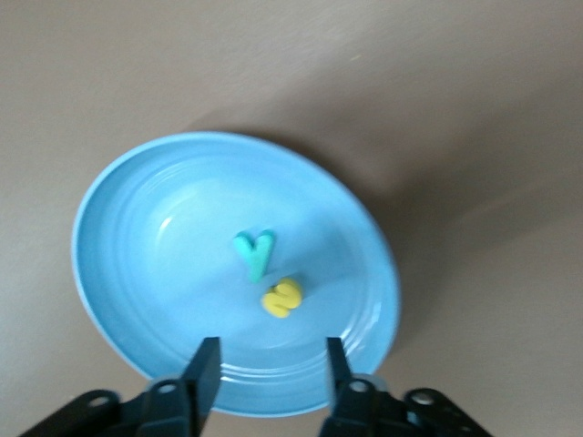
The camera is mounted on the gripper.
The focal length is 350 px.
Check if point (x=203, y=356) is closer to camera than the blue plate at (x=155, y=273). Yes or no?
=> yes
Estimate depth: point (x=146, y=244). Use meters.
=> 0.22 m
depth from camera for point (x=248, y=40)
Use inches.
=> 7 in
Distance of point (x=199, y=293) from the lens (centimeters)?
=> 23 cm
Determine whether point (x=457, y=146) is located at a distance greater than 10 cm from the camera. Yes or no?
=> yes
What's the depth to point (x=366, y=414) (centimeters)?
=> 10 cm
